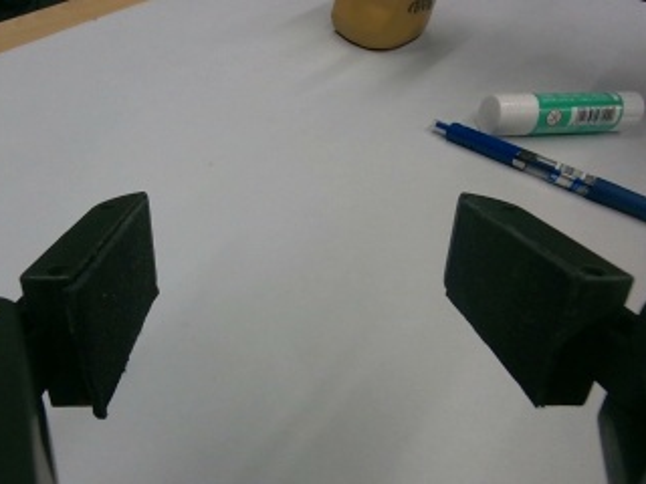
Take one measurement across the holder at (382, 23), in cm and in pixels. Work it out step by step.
Physical span ≈ 7.3 cm
Opposite edges: (334, 25), (426, 25)
Span in pixels = 426 − 334 = 92 px
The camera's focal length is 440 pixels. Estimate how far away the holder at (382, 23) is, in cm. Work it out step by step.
Depth = focal length × physical span ÷ span in pixels = 440 × 7.3 ÷ 92 = 34.9 cm
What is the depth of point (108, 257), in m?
0.081
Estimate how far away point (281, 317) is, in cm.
19.4
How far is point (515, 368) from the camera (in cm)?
8.7
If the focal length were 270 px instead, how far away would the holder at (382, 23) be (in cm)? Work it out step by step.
Depth = focal length × physical span ÷ span in pixels = 270 × 7.3 ÷ 92 = 21.4 cm
